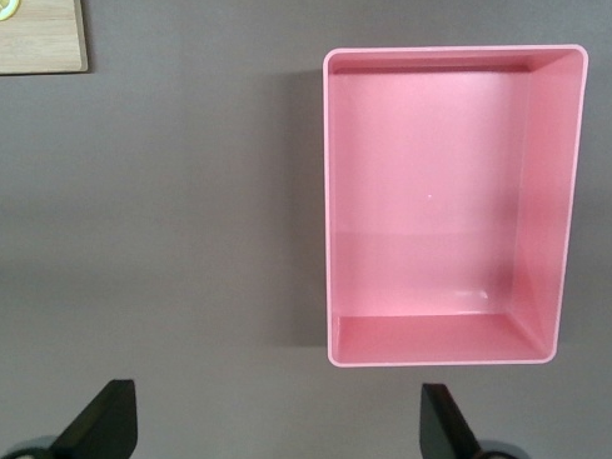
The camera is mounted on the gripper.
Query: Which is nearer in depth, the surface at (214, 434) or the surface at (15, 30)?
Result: surface at (15, 30)
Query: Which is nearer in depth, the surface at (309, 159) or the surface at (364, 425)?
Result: surface at (309, 159)
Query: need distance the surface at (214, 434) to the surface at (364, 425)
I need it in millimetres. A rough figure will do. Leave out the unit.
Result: 201
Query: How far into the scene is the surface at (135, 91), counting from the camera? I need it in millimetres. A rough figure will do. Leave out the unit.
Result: 544
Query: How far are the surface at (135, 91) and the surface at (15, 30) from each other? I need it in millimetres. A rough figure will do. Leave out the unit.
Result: 137
